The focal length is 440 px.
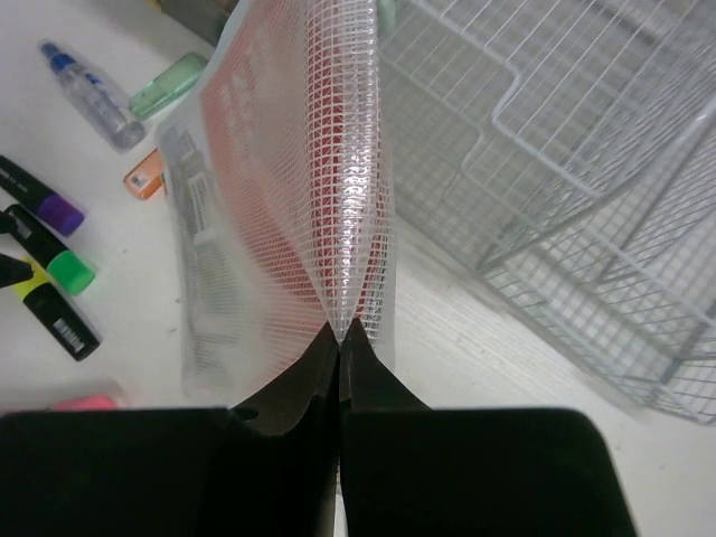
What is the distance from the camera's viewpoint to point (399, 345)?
0.385m

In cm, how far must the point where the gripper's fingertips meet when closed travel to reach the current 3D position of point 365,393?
6.5

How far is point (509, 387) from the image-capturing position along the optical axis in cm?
37.9

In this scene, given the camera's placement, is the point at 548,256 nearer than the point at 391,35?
Yes

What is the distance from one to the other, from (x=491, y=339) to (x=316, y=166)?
0.950 ft

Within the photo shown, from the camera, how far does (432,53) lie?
1.405 feet

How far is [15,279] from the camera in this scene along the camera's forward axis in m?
0.321

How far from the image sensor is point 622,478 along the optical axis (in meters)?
0.365

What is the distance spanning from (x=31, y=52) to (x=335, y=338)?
509mm

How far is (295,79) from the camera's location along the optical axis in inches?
6.41

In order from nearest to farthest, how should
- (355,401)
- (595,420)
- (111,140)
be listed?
(355,401), (595,420), (111,140)

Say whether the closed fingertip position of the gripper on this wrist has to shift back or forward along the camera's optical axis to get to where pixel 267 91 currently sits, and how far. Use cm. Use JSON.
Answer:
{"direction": "forward", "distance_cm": 3.8}

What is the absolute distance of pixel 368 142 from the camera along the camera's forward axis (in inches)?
5.65

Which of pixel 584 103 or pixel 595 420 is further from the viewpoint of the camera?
pixel 584 103

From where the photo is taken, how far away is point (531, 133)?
0.416 metres

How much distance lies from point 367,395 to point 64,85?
0.474 metres

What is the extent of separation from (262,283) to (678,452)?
38.2 centimetres

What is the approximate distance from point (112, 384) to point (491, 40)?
0.476 metres

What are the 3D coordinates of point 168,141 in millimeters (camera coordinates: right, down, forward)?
(-166, -113, 380)

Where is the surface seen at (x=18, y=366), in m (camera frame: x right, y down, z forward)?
(-0.301, 0.083, 0.385)

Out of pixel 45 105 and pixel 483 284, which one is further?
pixel 45 105

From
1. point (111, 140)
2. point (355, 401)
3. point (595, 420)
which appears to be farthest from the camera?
point (111, 140)

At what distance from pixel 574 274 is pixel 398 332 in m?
0.165

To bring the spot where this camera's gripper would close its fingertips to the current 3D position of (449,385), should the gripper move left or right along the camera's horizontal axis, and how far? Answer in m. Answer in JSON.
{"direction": "right", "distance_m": 0.082}

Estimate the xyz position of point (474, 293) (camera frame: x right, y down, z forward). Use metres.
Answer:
(0.102, 0.019, 0.393)

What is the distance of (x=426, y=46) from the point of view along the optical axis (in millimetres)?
430

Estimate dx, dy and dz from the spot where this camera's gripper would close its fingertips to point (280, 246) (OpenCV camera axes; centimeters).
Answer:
(-2.9, -3.0, 3.9)
